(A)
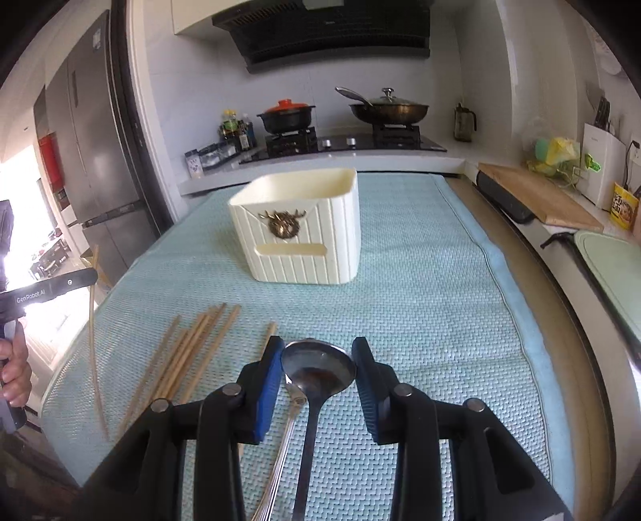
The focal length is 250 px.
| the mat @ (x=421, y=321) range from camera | 270 mm |
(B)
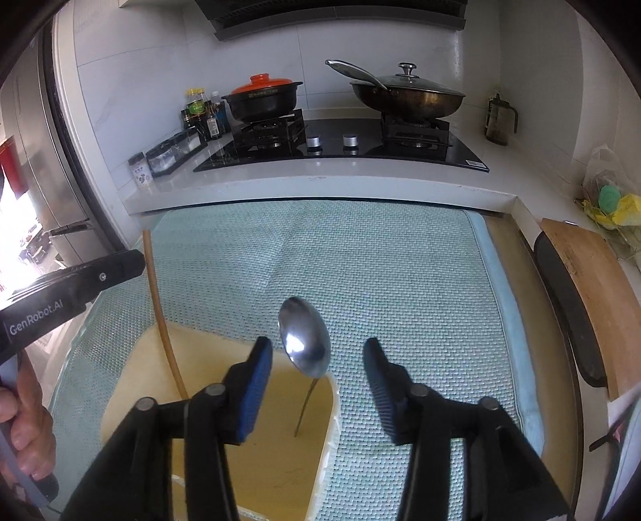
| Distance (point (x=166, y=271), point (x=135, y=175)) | 424 mm |
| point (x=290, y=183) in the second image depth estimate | 465 mm |
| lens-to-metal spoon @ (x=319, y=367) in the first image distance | 102 mm |
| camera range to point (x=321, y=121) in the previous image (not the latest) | 1091 mm |
